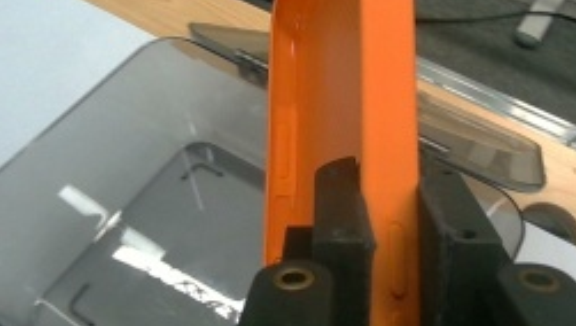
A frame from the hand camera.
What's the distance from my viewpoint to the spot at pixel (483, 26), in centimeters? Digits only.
141.7
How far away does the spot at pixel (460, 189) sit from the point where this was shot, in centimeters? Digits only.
8.9
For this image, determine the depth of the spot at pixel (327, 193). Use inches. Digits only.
3.6
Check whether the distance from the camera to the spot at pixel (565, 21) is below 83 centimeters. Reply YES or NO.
NO
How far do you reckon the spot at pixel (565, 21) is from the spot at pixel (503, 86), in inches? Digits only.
14.0
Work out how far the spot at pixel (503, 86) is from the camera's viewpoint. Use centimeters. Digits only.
129.4
